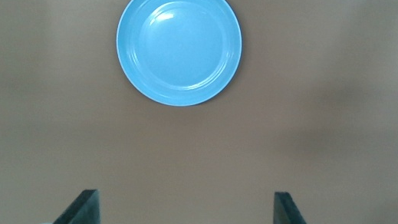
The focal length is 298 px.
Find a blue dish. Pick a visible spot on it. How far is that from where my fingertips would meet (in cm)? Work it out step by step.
Where the fingertips would meet: at (189, 199), depth ≈ 16.4 cm
Blue dish: at (180, 43), depth ≈ 48.6 cm
Ahead = object depth − fingertip depth = 48.6 − 16.4 = 32.2 cm
Right of the fingertips ≈ -3.6 cm
Down from the fingertips ≈ -13.8 cm
Total distance = √(ahead² + right² + down²) = √(32.2² + (-3.6)² + (-13.8)²) = 35.2 cm
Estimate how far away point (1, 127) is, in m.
0.543
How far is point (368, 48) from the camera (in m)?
0.474
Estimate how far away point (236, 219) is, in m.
0.549
